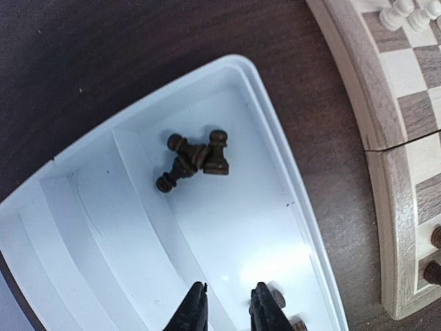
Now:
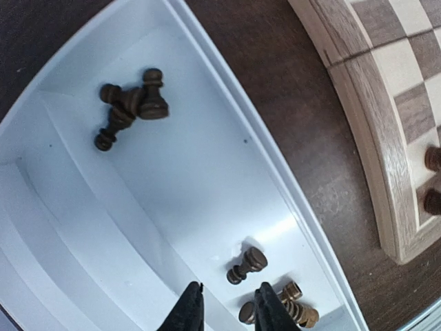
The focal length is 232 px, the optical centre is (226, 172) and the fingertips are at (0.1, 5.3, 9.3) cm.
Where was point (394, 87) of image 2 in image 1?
[417, 177]
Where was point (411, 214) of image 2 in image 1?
[411, 280]
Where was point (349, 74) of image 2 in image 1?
[383, 163]
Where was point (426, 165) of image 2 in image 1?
[432, 242]
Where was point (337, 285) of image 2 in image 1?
[339, 329]
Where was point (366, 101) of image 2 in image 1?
[392, 188]
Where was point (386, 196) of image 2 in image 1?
[392, 262]
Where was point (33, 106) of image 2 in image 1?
[102, 139]
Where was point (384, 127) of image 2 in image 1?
[402, 209]
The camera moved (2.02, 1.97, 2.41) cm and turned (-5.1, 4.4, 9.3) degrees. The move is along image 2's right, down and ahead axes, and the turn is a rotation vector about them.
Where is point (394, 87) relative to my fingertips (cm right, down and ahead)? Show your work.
Match in image 1: (417, 177)
Lens distortion: too large to triangulate
Estimated depth ≈ 9.9 cm
Right of the camera ≈ 9.2 cm
Down from the camera ≈ -4.6 cm
From the fingertips = (right, down, depth) - fingertips = (9.2, -4.6, 9.9) - (0.1, 5.3, 9.3) = (9.1, -9.9, 0.6) cm
Between the fingers? no
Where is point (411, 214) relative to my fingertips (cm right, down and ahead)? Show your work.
Match in image 1: (411, 280)
Lens distortion: too large to triangulate
Estimated depth ≈ 11.5 cm
Right of the camera ≈ 11.9 cm
Down from the camera ≈ 2.7 cm
From the fingertips = (right, down, depth) - fingertips = (11.9, 2.7, 11.5) - (0.1, 5.3, 9.3) = (11.8, -2.6, 2.2) cm
Between the fingers? no
